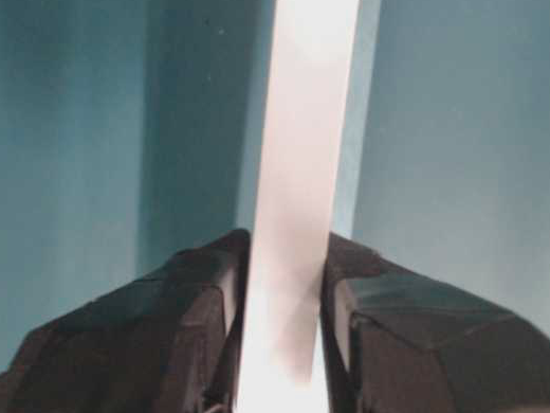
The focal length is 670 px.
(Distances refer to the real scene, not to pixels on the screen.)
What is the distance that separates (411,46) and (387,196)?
1.84 inches

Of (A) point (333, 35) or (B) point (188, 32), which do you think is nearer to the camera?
(A) point (333, 35)

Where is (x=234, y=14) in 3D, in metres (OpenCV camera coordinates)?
(-0.012, -0.058, 0.202)

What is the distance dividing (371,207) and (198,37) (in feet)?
0.246

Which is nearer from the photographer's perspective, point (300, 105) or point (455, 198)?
point (300, 105)

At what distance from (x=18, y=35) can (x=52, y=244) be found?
0.065 m

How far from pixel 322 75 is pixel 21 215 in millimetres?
131

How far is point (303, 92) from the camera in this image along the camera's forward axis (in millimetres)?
124

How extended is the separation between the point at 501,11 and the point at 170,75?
10.1 cm

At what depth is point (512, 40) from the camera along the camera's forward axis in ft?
0.660

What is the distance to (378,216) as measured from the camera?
8.43 inches

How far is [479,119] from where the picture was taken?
0.207 m

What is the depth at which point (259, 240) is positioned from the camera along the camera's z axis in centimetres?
13.0

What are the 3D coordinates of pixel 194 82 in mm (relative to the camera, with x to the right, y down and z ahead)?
(-25, -38, 207)

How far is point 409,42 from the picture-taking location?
0.660 ft

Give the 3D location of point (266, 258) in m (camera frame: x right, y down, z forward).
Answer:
(-0.002, 0.010, 0.131)

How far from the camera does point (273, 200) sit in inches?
5.04

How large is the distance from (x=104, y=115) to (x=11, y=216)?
45 mm

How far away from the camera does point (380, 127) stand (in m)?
0.207

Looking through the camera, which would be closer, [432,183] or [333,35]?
[333,35]

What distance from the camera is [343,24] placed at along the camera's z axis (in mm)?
121
